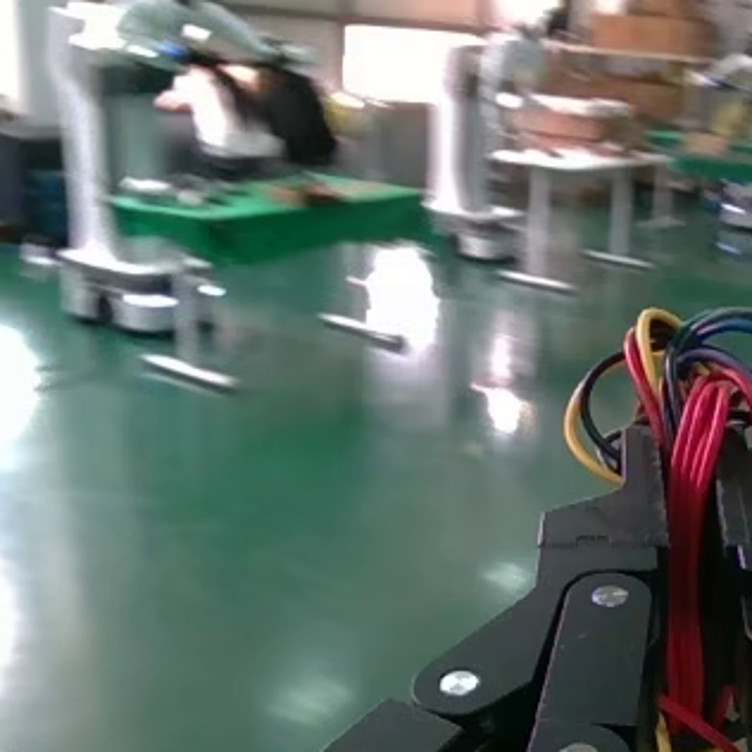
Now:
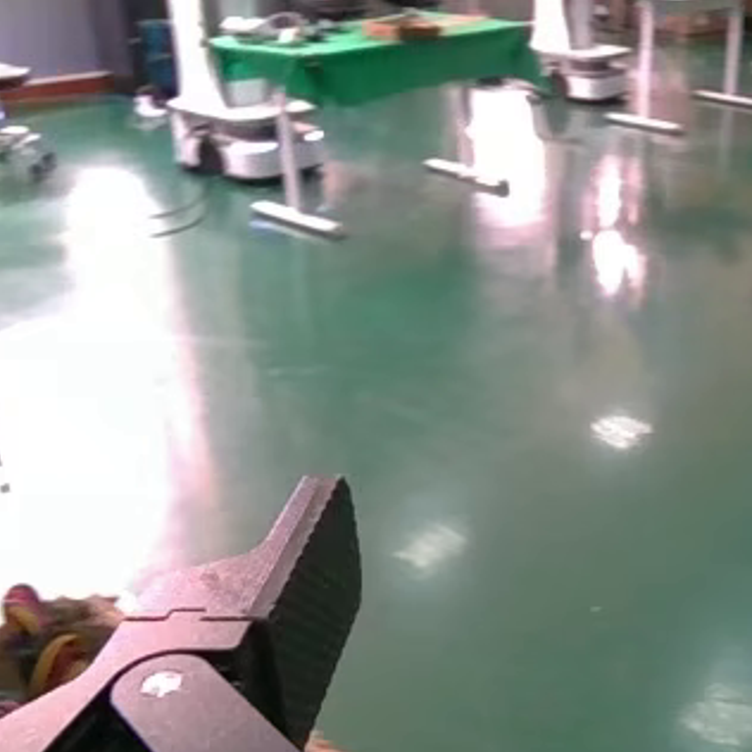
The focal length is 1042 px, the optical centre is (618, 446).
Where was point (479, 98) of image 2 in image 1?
[375, 254]
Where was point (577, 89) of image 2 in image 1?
[471, 247]
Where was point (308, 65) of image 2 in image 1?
[209, 227]
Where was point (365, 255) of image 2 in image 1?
[258, 409]
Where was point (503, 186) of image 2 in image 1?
[398, 342]
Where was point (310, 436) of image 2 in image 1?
[198, 594]
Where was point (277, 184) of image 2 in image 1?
[169, 337]
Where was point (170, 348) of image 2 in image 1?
[54, 504]
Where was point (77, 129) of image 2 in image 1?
out of view
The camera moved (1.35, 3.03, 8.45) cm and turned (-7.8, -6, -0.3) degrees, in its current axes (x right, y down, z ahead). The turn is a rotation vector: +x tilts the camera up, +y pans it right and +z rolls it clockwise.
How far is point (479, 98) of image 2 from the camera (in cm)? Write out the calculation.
Same point in image 1: (375, 254)
Lens distortion: small
Corrected for the turn = (375, 254) rotated by (7.8, 6, 0.3) degrees = (483, 107)
Disparity in y = 107 - 98 = 9 px, too small to triangulate
Depth by eye ≈ 639.4 cm
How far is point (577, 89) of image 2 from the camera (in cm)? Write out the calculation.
Same point in image 1: (471, 247)
Lens distortion: small
Corrected for the turn = (471, 247) rotated by (7.8, 6, 0.3) degrees = (579, 97)
Disparity in y = 97 - 89 = 8 px, too small to triangulate
Depth by eye ≈ 641.7 cm
